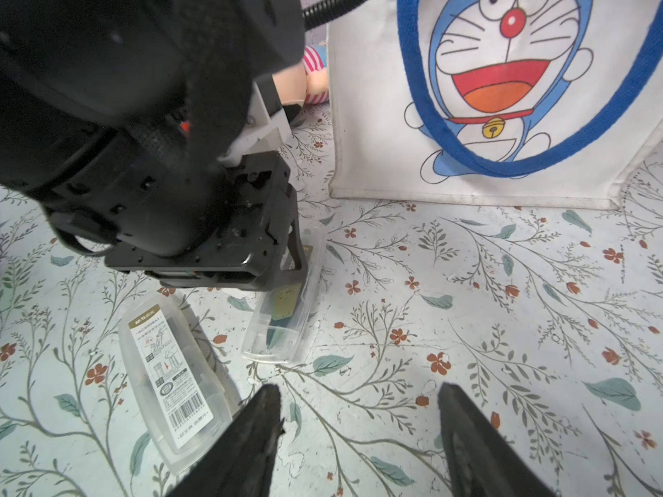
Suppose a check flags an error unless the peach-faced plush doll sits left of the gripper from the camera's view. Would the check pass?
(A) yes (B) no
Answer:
(A) yes
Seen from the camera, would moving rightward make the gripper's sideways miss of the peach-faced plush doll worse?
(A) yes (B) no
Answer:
(A) yes
